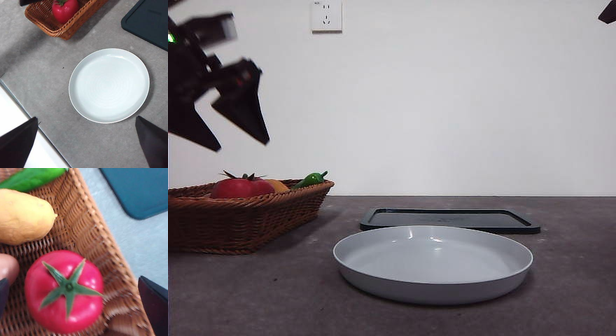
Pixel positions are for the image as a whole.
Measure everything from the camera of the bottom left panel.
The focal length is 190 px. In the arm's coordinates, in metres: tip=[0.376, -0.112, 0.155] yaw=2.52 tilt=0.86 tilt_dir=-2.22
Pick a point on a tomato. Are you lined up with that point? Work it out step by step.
Tomato: at (65, 292)
Going straight down, the gripper lands at: (73, 296)
Offset right in the picture ≈ -0.007 m
Offset up in the picture ≈ 0.003 m
Picture right, in the arm's axes = (cos(yaw), sin(yaw)) = (cos(2.52), sin(2.52)) = (-0.813, 0.582)
Picture up, in the arm's axes = (-sin(yaw), cos(yaw)) = (-0.582, -0.813)
Move = offset right × picture right + offset up × picture up = -0.007 × (-0.813, 0.582) + 0.003 × (-0.582, -0.813) = (0.004, -0.007) m
New position = tip + move = (0.376, -0.112) + (0.004, -0.007) = (0.380, -0.119) m
Distance to move = √(0.004² + (-0.007)²) = 0.008 m
Lined up (within 0.02 m)? 0.008 < 0.02, so yes
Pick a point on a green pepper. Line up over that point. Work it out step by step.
Green pepper: at (24, 177)
Going straight down, the gripper lands at: (73, 296)
Offset right in the picture ≈ -0.065 m
Offset up in the picture ≈ 0.155 m
Picture right, in the arm's axes = (cos(yaw), sin(yaw)) = (cos(2.52), sin(2.52)) = (-0.813, 0.582)
Picture up, in the arm's axes = (-sin(yaw), cos(yaw)) = (-0.582, -0.813)
Move = offset right × picture right + offset up × picture up = -0.065 × (-0.813, 0.582) + 0.155 × (-0.582, -0.813) = (-0.037, -0.164) m
New position = tip + move = (0.376, -0.112) + (-0.037, -0.164) = (0.339, -0.276) m
Distance to move = √((-0.037)² + (-0.164)²) = 0.168 m
Lined up before moving (within 0.02 m)? 0.168 ≥ 0.02, so no
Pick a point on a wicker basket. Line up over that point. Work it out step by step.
Wicker basket: at (102, 245)
Going straight down, the gripper lands at: (73, 296)
Offset right in the picture ≈ 0.034 m
Offset up in the picture ≈ 0.061 m
Picture right, in the arm's axes = (cos(yaw), sin(yaw)) = (cos(2.52), sin(2.52)) = (-0.813, 0.582)
Picture up, in the arm's axes = (-sin(yaw), cos(yaw)) = (-0.582, -0.813)
Move = offset right × picture right + offset up × picture up = 0.034 × (-0.813, 0.582) + 0.061 × (-0.582, -0.813) = (-0.063, -0.030) m
New position = tip + move = (0.376, -0.112) + (-0.063, -0.030) = (0.313, -0.142) m
Distance to move = √((-0.063)² + (-0.030)²) = 0.070 m
Lined up before moving (within 0.02 m)? 0.070 ≥ 0.02, so no
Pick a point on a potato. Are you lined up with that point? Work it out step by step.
Potato: at (11, 216)
Going straight down, the gripper lands at: (73, 296)
Offset right in the picture ≈ -0.068 m
Offset up in the picture ≈ 0.086 m
Picture right, in the arm's axes = (cos(yaw), sin(yaw)) = (cos(2.52), sin(2.52)) = (-0.813, 0.582)
Picture up, in the arm's axes = (-sin(yaw), cos(yaw)) = (-0.582, -0.813)
Move = offset right × picture right + offset up × picture up = -0.068 × (-0.813, 0.582) + 0.086 × (-0.582, -0.813) = (0.005, -0.109) m
New position = tip + move = (0.376, -0.112) + (0.005, -0.109) = (0.381, -0.221) m
Distance to move = √(0.005² + (-0.109)²) = 0.109 m
Lined up (within 0.02 m)? 0.109 ≥ 0.02, so no
